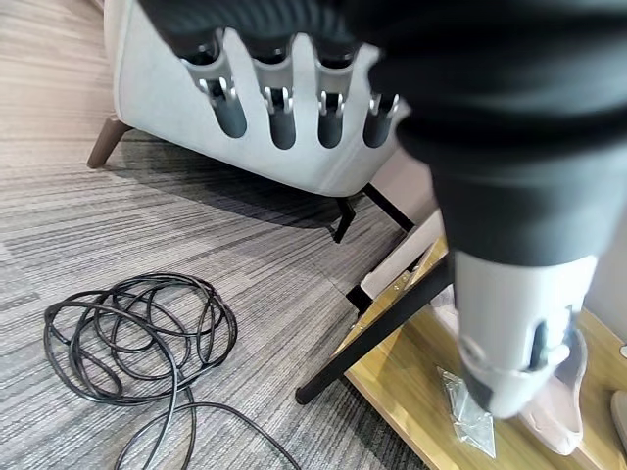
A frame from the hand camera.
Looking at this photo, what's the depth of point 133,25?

0.366 metres

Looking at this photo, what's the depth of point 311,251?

0.695 metres

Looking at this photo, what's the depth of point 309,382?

0.405 metres

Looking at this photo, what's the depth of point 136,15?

0.359 metres

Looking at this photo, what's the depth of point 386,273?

0.647 metres

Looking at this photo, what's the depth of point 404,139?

0.061 metres

